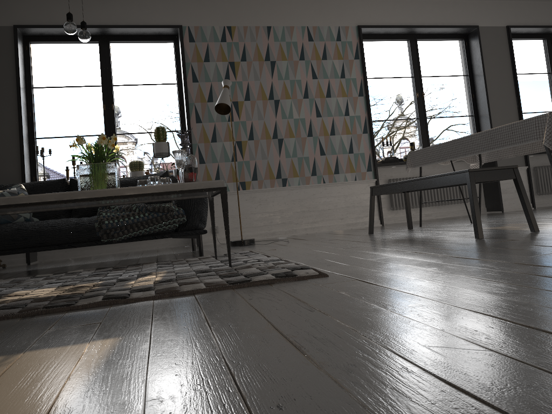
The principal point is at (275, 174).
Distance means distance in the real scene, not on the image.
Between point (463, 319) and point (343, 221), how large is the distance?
4837 mm

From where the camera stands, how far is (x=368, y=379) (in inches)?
31.7

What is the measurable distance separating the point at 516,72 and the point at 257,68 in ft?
12.2

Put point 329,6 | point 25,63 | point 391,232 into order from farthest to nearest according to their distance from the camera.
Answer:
point 329,6
point 25,63
point 391,232

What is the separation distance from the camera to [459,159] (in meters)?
5.06

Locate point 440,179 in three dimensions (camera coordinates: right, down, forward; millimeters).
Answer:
(1197, 39, 3478)

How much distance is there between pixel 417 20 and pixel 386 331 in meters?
6.17

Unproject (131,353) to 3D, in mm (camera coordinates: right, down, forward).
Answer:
(-338, 421, 1118)

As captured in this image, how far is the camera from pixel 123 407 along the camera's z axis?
2.57 feet

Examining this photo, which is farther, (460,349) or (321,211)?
(321,211)

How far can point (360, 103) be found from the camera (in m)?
6.17

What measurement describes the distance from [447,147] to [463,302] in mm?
3235

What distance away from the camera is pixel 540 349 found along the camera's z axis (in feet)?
2.86

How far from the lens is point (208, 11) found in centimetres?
581

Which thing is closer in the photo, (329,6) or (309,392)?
(309,392)

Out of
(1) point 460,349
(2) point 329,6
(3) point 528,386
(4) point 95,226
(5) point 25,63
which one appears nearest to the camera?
(3) point 528,386

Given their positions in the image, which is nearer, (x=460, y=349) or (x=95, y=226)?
(x=460, y=349)

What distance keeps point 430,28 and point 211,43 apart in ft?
9.91

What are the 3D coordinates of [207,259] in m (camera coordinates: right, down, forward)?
(-0.48, 0.60, 3.37)

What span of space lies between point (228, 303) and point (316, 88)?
4.72 m

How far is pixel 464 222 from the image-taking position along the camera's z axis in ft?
16.5

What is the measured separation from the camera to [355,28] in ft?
20.5

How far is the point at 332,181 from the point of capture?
597 centimetres
